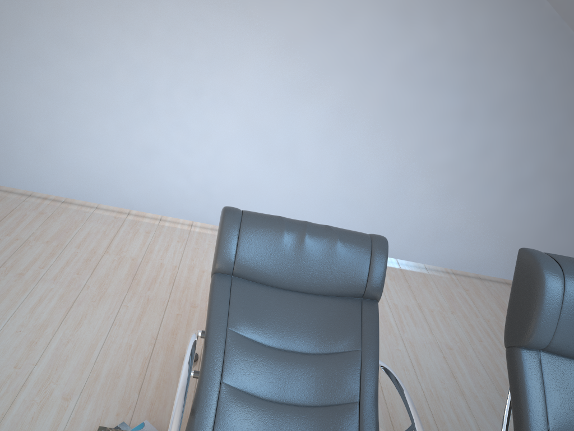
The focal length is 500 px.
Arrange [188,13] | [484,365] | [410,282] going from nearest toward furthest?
[484,365]
[188,13]
[410,282]

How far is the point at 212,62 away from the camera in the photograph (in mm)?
3477

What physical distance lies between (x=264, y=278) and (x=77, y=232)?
2.01 metres

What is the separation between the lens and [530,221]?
4094mm

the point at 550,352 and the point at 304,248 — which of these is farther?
the point at 304,248

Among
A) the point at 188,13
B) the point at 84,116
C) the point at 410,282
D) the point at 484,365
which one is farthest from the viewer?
the point at 410,282

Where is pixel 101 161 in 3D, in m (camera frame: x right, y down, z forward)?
(-1.40, -0.40, 3.74)

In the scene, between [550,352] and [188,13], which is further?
[188,13]

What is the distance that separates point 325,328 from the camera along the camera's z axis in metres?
2.00

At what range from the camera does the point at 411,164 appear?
384cm

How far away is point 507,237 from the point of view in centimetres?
414

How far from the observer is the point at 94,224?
12.0 ft

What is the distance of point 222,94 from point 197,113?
239 mm

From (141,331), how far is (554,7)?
3400 millimetres

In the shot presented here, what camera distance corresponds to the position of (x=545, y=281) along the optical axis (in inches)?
59.0

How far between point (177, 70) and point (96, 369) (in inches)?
81.8

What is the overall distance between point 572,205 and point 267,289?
3147 mm

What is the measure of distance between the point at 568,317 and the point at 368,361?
72cm

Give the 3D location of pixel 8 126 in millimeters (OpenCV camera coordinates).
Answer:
(-2018, -644, 3604)

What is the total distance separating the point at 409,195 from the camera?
395 centimetres

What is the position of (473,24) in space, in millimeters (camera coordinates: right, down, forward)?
(1296, -1323, 3446)

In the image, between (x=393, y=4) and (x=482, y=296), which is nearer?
(x=393, y=4)

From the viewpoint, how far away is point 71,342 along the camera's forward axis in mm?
2516
